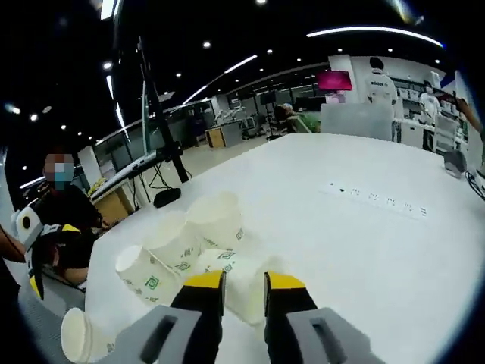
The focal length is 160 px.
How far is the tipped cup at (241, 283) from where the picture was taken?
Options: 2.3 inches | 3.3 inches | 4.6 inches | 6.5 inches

4.6 inches

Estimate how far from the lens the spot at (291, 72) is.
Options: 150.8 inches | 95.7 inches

150.8 inches

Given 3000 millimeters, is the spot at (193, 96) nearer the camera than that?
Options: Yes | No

No

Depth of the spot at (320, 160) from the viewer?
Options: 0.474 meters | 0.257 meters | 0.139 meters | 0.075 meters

0.474 meters

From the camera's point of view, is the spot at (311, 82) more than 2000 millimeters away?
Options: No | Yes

Yes

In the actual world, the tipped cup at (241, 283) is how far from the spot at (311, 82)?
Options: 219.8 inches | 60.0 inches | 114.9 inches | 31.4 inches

219.8 inches

